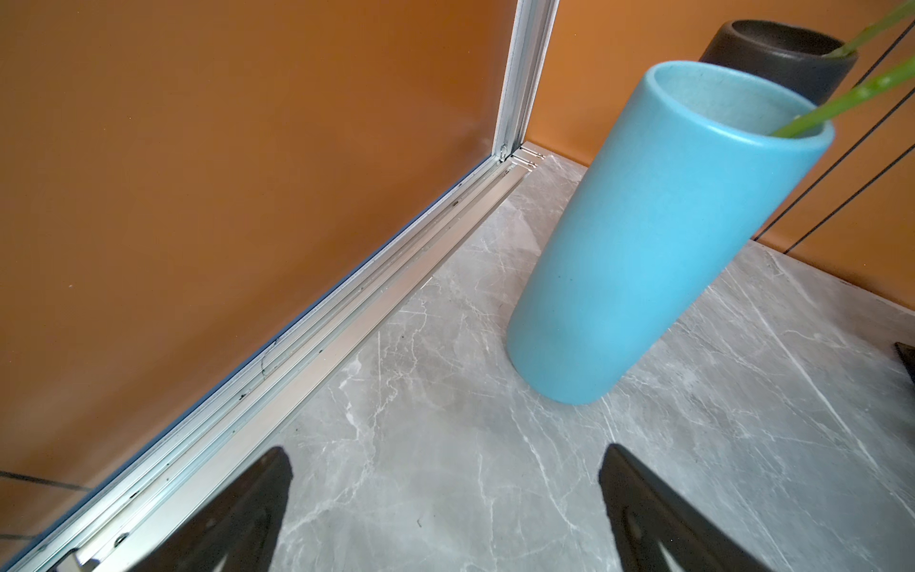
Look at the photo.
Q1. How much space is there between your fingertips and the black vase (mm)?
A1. 264 millimeters.

